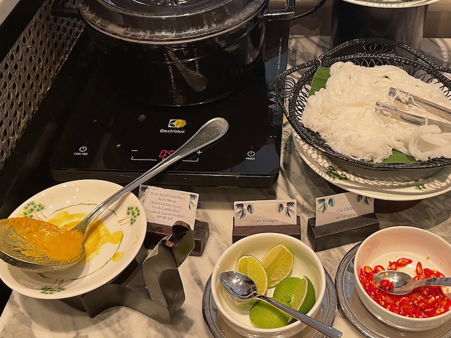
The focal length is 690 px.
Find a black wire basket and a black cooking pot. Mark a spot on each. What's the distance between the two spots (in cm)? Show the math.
Black wire basket: at (372, 58), depth ≈ 97.0 cm
Black cooking pot: at (177, 17), depth ≈ 85.4 cm
Gap across the image ≈ 26.1 cm
Depth gap = 97.0 - 85.4 = 11.6 cm
Straight-line distance = sqrt(gap across the image^2 + depth gap^2) = sqrt(26.1^2 + 11.6^2) = 28.6 cm
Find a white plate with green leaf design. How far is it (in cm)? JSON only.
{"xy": [385, 178], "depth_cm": 84.5}
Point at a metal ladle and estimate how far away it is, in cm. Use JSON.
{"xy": [41, 262], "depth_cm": 74.9}
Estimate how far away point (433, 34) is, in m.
1.256
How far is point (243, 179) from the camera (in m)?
0.882
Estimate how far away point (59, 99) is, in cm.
103.7
